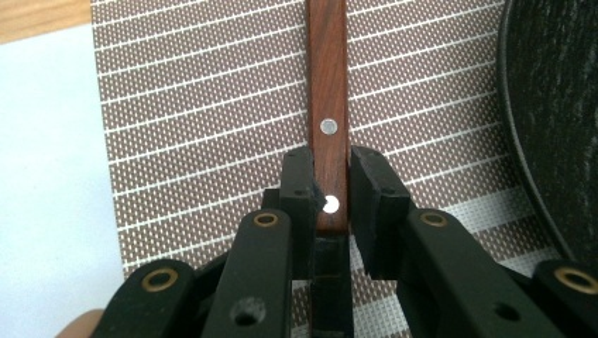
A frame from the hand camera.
the wooden handle depth:
9.6 centimeters
